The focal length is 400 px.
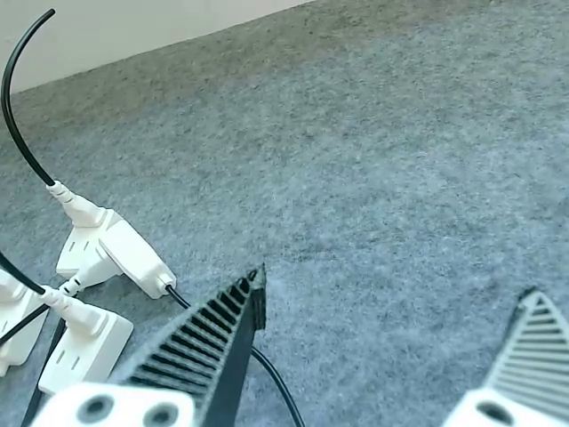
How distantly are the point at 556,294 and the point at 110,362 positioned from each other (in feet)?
0.739

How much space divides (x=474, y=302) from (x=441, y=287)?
0.016m

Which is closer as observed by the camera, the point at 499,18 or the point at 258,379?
the point at 258,379

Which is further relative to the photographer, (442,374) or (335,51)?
(335,51)

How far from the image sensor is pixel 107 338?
217mm

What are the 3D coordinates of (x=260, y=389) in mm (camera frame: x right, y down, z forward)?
(-11, 83, 194)

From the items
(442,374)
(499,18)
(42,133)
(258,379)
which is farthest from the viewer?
(42,133)

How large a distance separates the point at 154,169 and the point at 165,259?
0.296 ft

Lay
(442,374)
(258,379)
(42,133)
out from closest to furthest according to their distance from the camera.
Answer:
(442,374) < (258,379) < (42,133)

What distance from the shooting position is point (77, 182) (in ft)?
1.097

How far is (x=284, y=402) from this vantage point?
0.188 meters

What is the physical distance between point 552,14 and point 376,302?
26.1 cm

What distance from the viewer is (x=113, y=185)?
31.8 centimetres

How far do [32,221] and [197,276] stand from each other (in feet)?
0.556

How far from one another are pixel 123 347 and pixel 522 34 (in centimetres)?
33.9

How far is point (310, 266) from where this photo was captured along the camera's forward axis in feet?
0.740

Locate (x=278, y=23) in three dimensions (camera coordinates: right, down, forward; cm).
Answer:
(-0.5, -18.8, 39.5)

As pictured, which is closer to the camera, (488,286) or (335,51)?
(488,286)

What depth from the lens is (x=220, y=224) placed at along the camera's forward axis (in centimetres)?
26.3

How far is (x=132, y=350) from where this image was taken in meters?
0.226

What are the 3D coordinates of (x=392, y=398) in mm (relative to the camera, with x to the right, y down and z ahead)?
(48, 80, 177)

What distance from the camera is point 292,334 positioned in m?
0.205

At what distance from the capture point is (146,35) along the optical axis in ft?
1.424
